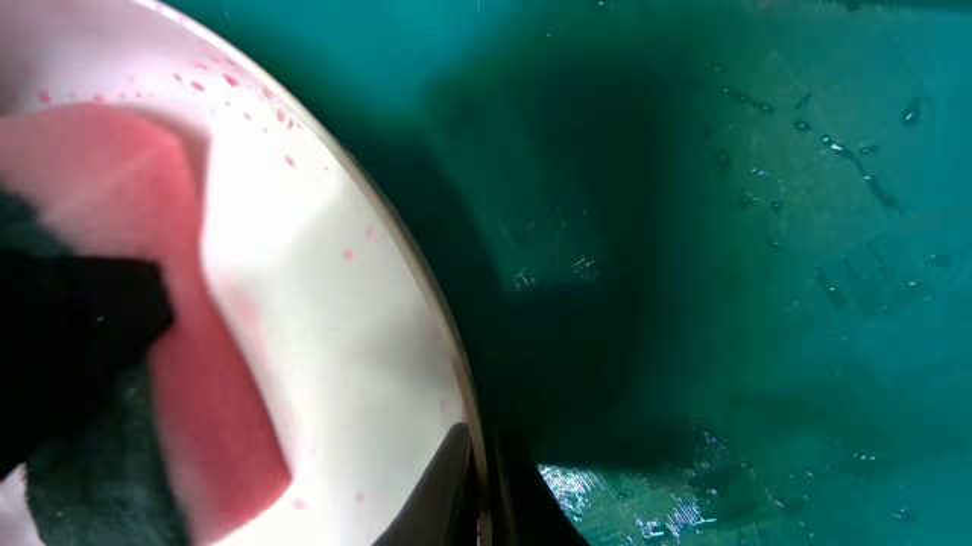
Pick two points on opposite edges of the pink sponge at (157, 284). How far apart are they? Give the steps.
Actual size: about 10.5 cm
Edge pixels: (61, 108), (275, 500)
Size in the image = sqrt((275 - 61)^2 + (500 - 108)^2) = 447 px
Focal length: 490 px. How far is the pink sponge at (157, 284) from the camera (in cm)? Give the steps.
Distance from the camera = focal length * actual size / size in the image = 490 * 10.5 / 447 = 11.5 cm
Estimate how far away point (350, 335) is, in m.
0.104
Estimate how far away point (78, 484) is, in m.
0.112
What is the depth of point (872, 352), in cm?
8.0
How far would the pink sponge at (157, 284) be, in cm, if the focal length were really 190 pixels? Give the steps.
Distance from the camera = focal length * actual size / size in the image = 190 * 10.5 / 447 = 4.5 cm
